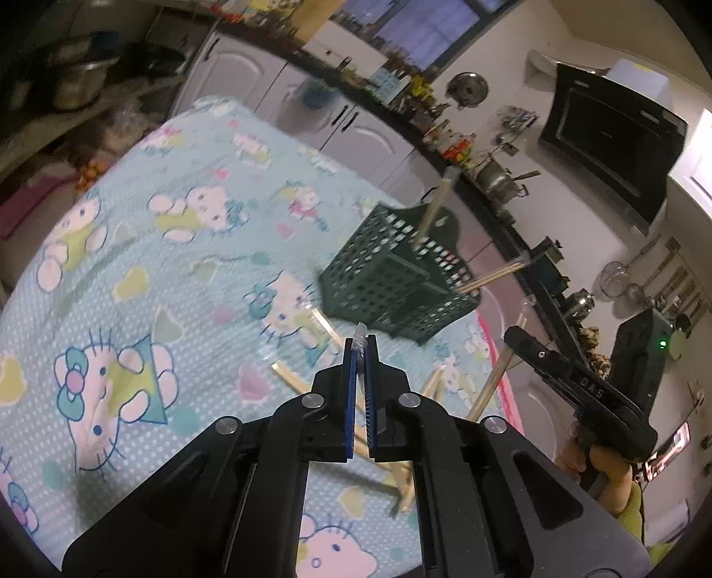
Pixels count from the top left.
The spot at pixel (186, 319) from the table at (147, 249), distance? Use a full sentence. A straight line from the spot at pixel (186, 319) to the table at (147, 249) would be 7.9 centimetres long.
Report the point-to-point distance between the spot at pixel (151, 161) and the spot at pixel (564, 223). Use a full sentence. The straight-line distance between the spot at pixel (151, 161) and the spot at pixel (564, 223) is 154.7 centimetres.
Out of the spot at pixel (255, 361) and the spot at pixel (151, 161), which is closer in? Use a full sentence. Checking the spot at pixel (255, 361) against the spot at pixel (151, 161), the one with less depth is the spot at pixel (255, 361).
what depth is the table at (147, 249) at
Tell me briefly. The depth at the table at (147, 249) is 19.5 centimetres.
